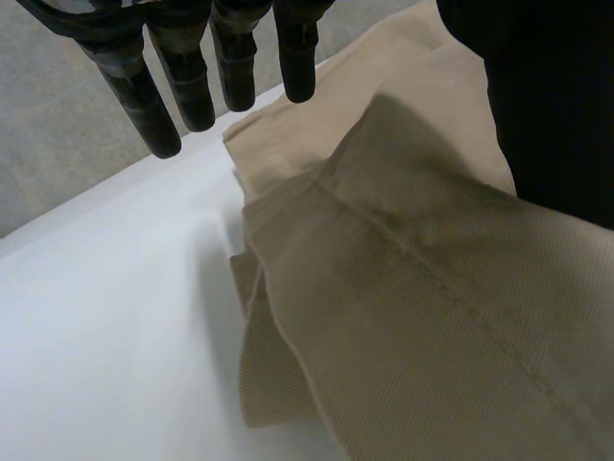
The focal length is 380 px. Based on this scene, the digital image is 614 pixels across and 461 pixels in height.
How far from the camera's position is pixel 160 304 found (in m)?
0.18

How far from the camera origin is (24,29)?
45.5 centimetres

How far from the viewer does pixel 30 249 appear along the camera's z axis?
1.286ft

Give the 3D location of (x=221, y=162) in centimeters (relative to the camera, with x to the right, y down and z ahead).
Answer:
(-7.9, -6.4, 34.2)

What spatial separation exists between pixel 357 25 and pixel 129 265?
1.704 feet

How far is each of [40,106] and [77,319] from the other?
1.376ft

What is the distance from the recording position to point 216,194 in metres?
0.28

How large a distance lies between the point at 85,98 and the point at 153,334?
46.8 centimetres

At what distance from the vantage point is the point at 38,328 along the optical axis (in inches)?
8.62

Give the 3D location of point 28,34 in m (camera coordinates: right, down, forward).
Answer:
(-0.342, -0.244, 0.457)

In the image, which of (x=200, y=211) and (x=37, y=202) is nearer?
(x=200, y=211)

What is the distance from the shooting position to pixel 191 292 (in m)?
0.18

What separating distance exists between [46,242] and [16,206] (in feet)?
0.68

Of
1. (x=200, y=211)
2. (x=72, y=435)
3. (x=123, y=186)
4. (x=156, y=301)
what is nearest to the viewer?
(x=72, y=435)

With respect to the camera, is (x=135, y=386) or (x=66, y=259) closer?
(x=135, y=386)

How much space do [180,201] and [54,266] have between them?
0.12 metres

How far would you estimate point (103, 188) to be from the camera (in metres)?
0.49

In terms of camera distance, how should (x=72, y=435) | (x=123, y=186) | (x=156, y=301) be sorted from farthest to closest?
(x=123, y=186)
(x=156, y=301)
(x=72, y=435)

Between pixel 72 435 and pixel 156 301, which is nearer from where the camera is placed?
pixel 72 435

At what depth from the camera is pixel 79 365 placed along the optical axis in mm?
169

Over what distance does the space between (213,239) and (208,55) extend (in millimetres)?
411

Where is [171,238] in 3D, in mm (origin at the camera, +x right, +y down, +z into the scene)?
(-89, 3, 245)

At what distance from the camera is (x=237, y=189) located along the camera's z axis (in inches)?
10.51
